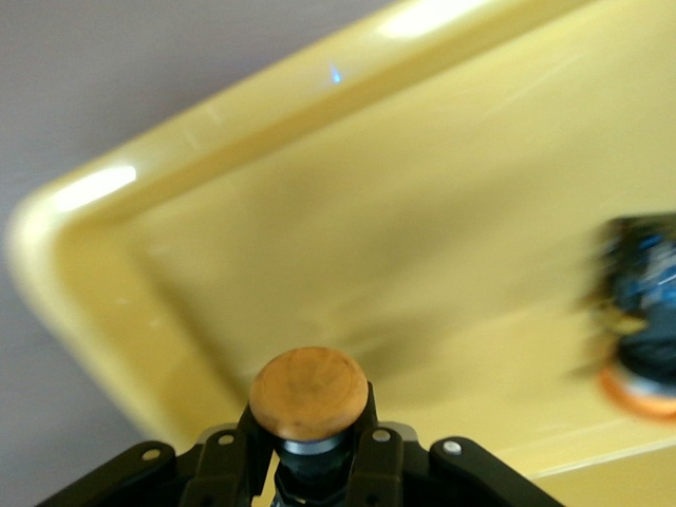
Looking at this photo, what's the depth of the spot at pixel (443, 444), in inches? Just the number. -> 4.4
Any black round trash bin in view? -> No.
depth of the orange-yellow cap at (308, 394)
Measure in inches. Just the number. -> 4.9
